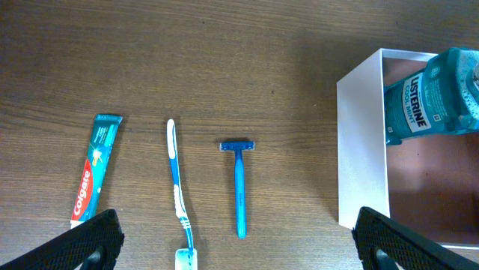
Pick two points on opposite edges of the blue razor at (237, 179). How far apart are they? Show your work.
Actual span ≈ 10.6 cm
Endpoints: (237, 142), (237, 232)
Span in the image = 232 - 142 = 90 px
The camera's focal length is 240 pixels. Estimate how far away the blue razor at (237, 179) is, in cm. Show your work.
Depth = focal length · actual span / span in the image = 240 · 10.6 / 90 = 28.3 cm
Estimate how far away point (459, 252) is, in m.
0.312
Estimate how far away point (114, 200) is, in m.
0.284
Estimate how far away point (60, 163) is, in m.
0.286
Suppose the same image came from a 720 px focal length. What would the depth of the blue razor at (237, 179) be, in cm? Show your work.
Depth = focal length · actual span / span in the image = 720 · 10.6 / 90 = 84.8 cm
